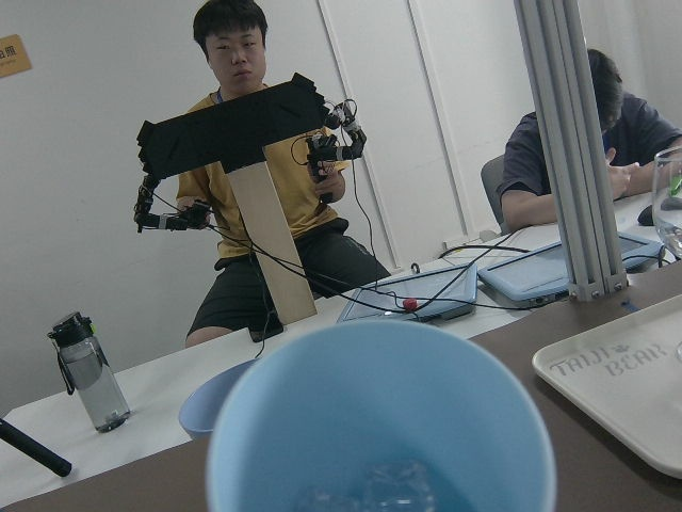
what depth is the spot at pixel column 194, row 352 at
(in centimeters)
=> Depth: 124.4 centimeters.
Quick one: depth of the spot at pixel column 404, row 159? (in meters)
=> 2.523 meters, roughly.
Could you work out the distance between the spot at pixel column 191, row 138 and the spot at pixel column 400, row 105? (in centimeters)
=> Straight line: 156.8 centimeters.
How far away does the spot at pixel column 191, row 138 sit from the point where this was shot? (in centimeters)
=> Maybe 111.3 centimeters.
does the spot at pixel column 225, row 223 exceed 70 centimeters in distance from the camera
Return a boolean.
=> true
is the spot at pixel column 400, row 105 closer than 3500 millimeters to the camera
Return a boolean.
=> true
